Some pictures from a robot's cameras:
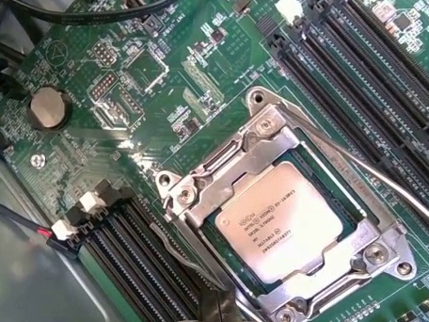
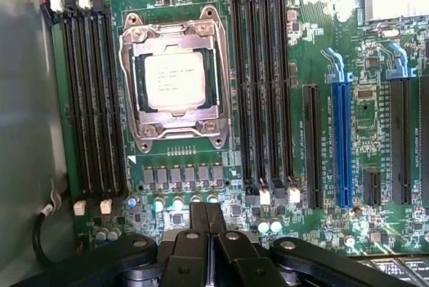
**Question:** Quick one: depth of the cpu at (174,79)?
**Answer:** 231 mm

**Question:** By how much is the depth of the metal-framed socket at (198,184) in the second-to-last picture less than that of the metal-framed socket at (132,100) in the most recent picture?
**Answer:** 71 mm

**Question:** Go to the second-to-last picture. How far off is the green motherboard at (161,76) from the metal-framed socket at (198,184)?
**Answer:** 53 mm

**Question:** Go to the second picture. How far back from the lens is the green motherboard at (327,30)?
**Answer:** 226 mm

